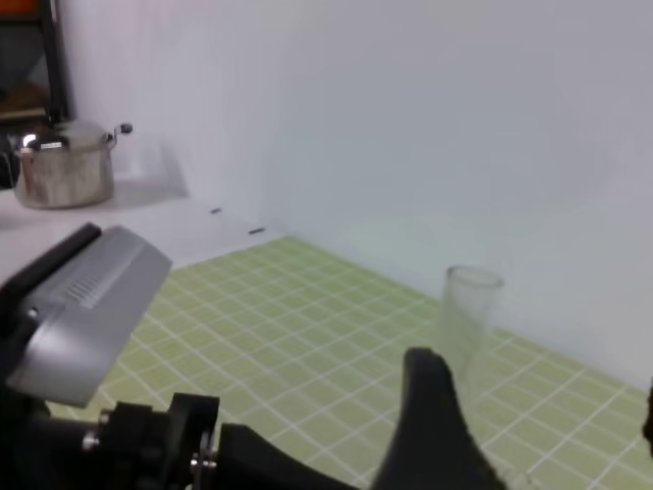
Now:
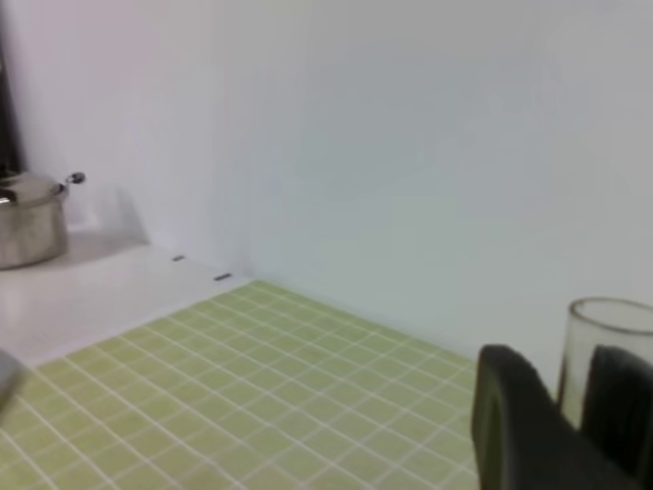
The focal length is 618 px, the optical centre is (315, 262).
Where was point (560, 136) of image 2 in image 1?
[582, 114]
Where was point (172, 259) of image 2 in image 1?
[211, 211]
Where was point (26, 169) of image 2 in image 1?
[76, 117]
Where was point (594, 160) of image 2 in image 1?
[611, 138]
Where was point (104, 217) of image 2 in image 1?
[147, 168]
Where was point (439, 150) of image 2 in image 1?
[468, 121]
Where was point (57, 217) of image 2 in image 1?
[105, 165]
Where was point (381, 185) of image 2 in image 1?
[411, 151]
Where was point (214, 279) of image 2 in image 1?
[250, 232]
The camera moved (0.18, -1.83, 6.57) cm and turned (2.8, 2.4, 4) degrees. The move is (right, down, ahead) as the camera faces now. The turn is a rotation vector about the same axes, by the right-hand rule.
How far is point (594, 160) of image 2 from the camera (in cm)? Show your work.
In image 1: (611, 138)
Lens distortion: small
With the camera's turn undone = (611, 138) rotated by (-2.8, -2.4, -4) degrees = (569, 152)
Parallax in x = 569 - 594 = -25 px
Pixels from centre = 569 - 315 = 254 px
Depth = (focal length · move right - pixels from centre · move ahead) / parallax = (618 · 0.18 - 254 · 6.57) / (-25) = (111.24 - 1668.78) / (-25) = -1557.54 / (-25) = 62.3 cm
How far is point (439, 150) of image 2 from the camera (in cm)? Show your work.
In image 1: (468, 121)
Lens distortion: small
With the camera's turn undone = (468, 121) rotated by (-2.8, -2.4, -4) degrees = (430, 144)
Parallax in x = 430 - 439 = -9 px, too small to triangulate
Estimated depth ≈ 74.1 cm
